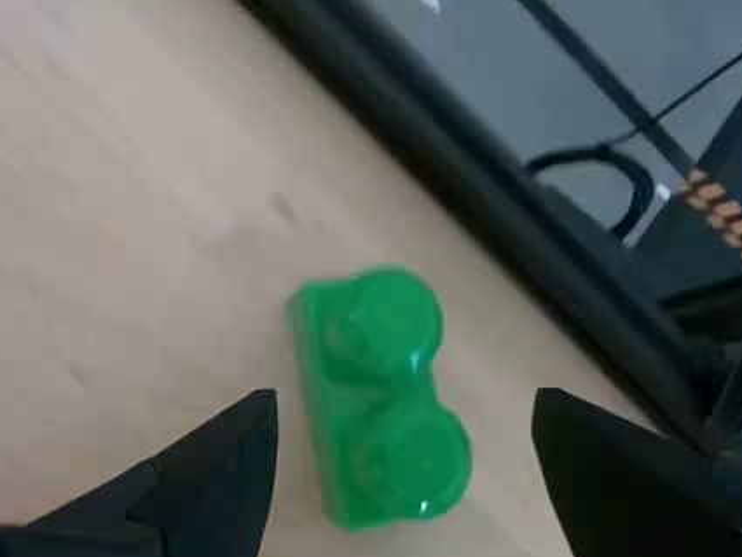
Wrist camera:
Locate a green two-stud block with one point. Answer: (381,402)
